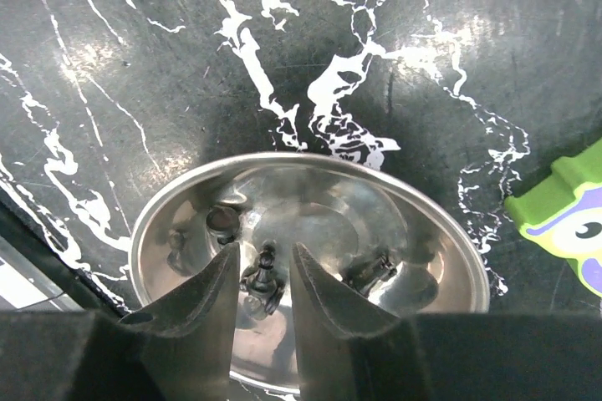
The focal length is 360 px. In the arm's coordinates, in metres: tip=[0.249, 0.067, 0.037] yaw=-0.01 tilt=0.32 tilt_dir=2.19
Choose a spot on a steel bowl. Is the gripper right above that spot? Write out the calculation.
Steel bowl: pixel (313, 200)
Going straight down, the gripper lands at: (275, 217)
Offset right in the image: about 0.017 m
Offset up in the image: about 0.011 m
Image right, in the arm's axes = (cos(yaw), sin(yaw)) = (cos(-0.01), sin(-0.01)) = (1.000, -0.010)
Image up, in the arm's axes = (-sin(yaw), cos(yaw)) = (0.010, 1.000)
Move = offset right * image right + offset up * image up = 0.017 * (1.000, -0.010) + 0.011 * (0.010, 1.000) = (0.017, 0.011) m
New position = tip + move = (0.249, 0.067) + (0.017, 0.011) = (0.266, 0.078) m
Distance to move = sqrt(0.017^2 + 0.011^2) = 0.02025 m
Lined up (within 0.02 m)? 0.02025 >= 0.02, so no
